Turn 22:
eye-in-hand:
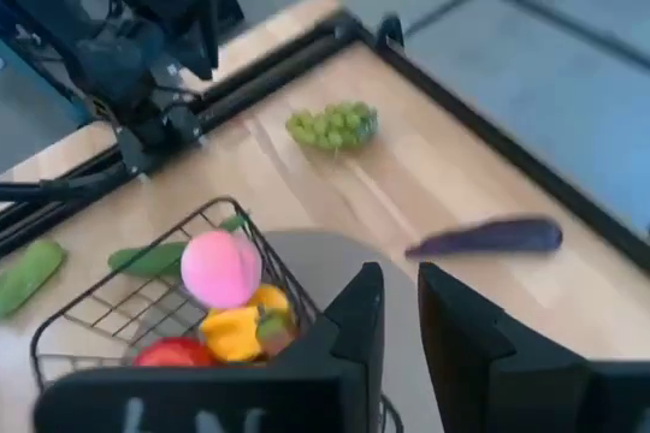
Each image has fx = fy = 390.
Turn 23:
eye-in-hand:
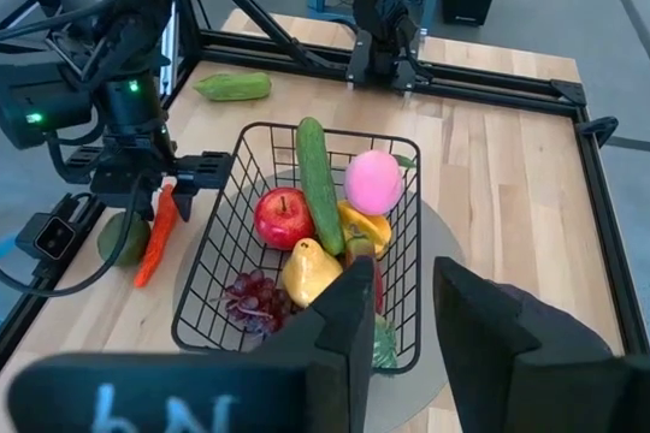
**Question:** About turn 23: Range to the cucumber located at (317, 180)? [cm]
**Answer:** about 46.3 centimeters

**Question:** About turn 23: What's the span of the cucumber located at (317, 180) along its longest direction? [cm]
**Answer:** about 16.7 centimeters

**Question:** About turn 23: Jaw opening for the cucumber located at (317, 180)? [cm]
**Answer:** about 3.9 centimeters

